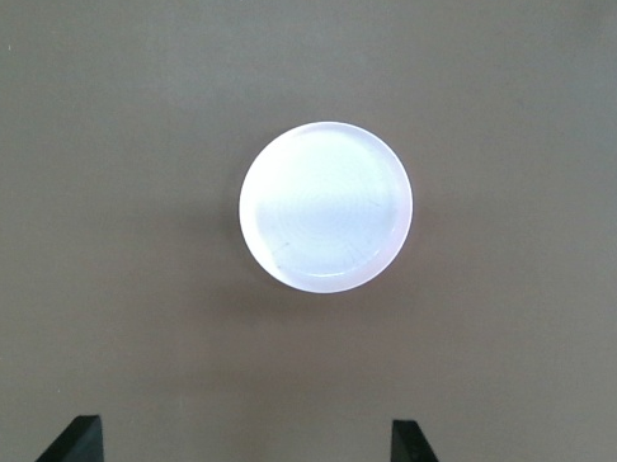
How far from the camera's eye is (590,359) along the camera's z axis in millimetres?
607

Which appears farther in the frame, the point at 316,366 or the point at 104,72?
the point at 316,366

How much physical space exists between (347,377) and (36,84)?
47.6cm

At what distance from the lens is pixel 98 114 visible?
1.674 feet

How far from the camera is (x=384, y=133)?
535 mm

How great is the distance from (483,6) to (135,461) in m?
0.66

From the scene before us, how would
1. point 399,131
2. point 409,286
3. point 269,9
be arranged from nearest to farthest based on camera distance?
point 269,9 → point 399,131 → point 409,286

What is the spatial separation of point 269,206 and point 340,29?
19.5 cm

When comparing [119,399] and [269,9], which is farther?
[119,399]

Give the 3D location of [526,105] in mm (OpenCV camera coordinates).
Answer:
(231, -133, 539)

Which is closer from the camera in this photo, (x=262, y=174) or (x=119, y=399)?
(x=262, y=174)

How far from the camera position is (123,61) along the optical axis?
0.50m

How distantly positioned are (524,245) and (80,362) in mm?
538

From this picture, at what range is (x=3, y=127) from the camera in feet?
1.66

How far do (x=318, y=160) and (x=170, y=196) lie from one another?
0.541ft

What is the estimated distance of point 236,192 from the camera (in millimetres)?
537

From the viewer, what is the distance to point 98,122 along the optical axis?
512 millimetres

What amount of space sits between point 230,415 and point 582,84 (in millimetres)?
546

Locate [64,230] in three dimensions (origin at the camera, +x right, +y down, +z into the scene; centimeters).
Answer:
(-27.2, -0.1, 53.3)

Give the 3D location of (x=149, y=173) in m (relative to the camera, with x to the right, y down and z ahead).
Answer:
(-0.173, -0.062, 0.526)

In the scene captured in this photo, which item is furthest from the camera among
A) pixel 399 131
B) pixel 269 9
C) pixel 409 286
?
pixel 409 286

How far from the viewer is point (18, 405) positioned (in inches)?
22.53

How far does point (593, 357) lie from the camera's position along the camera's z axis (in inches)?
23.89
